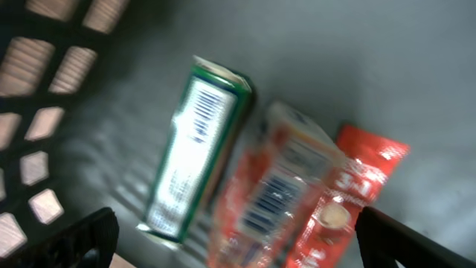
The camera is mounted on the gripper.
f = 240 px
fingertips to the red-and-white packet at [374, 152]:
8.6 cm.
